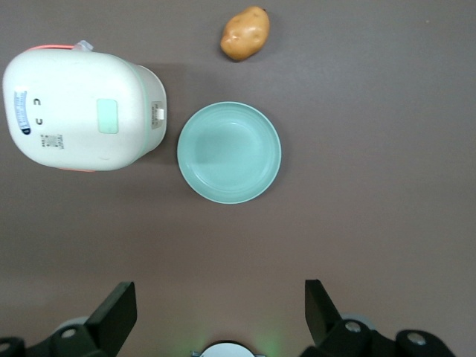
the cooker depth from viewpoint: 373 millimeters
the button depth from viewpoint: 374 millimeters
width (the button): 26 millimeters
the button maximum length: 44 millimeters
